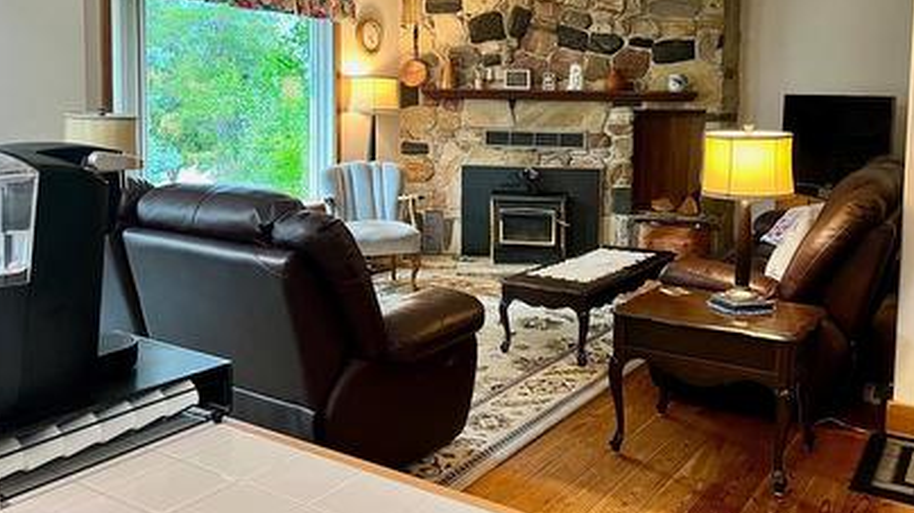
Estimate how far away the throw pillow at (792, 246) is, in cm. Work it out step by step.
Edges: (816, 202), (771, 278)
Physical size ~ 38.8 cm
Size in pixels = sqrt((816 - 771)**2 + (278 - 202)**2) = 88 px
Focal length ~ 830 px
Depth = focal length * physical size / size in pixels = 830 * 38.8 / 88 = 366.0 cm
